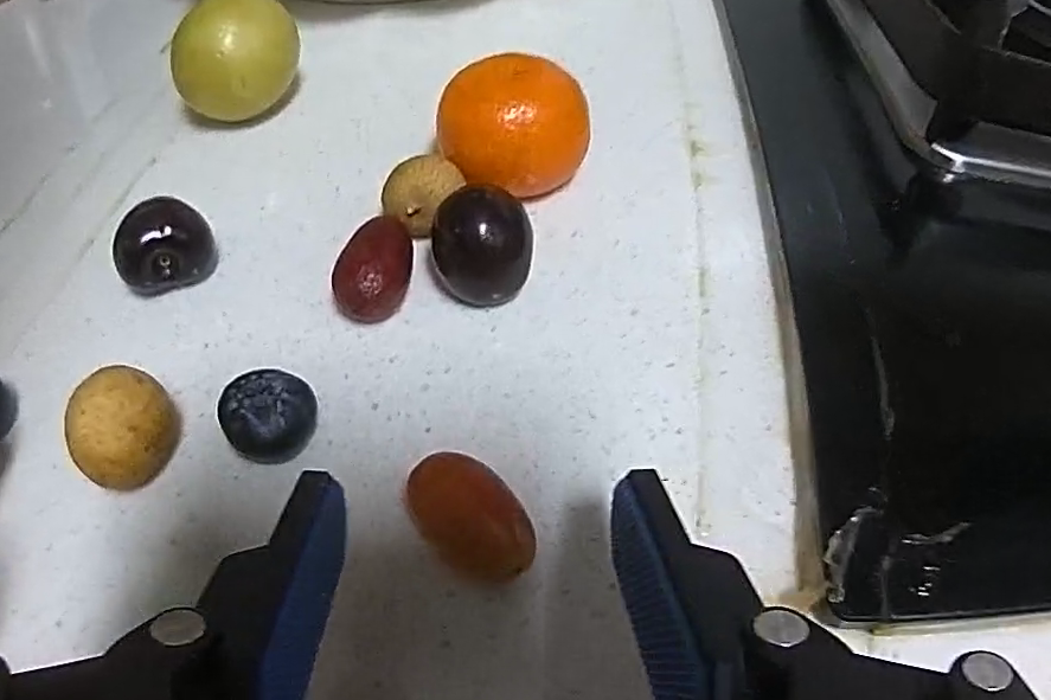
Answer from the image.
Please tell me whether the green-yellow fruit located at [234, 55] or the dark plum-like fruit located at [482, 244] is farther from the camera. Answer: the green-yellow fruit
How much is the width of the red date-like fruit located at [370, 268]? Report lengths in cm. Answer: 1.9 centimeters
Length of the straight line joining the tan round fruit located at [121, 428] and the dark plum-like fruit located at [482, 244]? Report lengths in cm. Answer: 9.3 centimeters
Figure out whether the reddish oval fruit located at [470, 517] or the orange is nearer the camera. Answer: the reddish oval fruit
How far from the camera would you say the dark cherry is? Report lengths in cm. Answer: 18.5 centimeters
